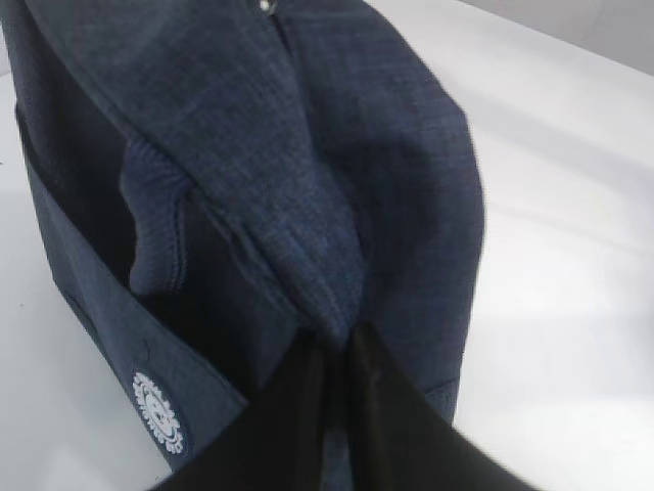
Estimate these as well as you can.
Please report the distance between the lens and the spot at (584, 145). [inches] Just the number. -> 18.0
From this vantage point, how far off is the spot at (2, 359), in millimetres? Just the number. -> 254
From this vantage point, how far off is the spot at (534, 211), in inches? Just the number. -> 15.4
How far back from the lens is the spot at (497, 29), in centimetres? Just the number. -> 58.0
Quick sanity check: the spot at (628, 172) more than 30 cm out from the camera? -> yes
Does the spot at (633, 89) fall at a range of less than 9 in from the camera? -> no
